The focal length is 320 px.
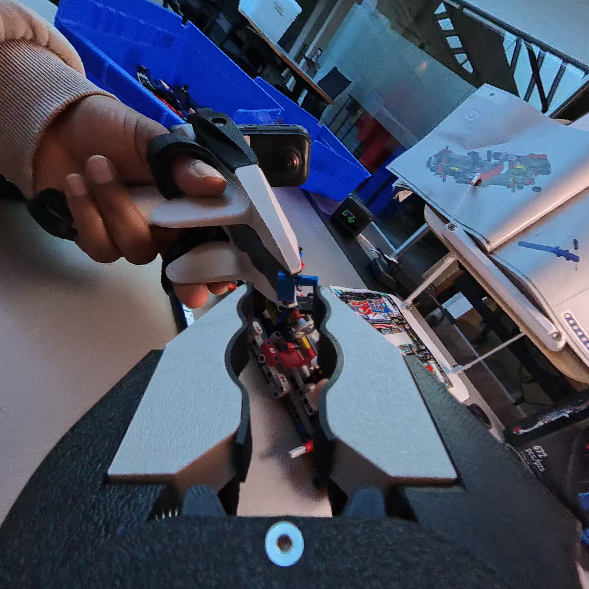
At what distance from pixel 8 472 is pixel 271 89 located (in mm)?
807

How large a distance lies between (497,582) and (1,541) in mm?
78

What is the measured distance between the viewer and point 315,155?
2.192 ft

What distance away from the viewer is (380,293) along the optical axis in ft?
1.892

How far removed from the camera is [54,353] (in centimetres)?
17.6

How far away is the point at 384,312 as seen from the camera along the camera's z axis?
53.4 centimetres

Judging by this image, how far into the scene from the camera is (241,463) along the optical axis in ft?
0.240

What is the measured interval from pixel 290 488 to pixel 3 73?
29.6 cm

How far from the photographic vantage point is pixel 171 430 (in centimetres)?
6.8

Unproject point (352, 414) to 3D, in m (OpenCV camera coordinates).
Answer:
(0.014, 0.028, 0.074)

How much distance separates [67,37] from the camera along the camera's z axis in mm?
373

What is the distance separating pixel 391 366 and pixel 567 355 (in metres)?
0.431

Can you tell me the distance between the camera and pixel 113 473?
5.9 cm

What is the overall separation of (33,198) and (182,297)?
101 millimetres

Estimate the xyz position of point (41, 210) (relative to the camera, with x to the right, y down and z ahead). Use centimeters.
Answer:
(-14.4, -4.6, 18.4)

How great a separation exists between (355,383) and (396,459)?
0.86 inches

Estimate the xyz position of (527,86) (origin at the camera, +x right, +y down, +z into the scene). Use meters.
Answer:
(2.712, -2.382, 4.041)

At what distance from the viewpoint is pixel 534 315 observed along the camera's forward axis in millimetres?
398
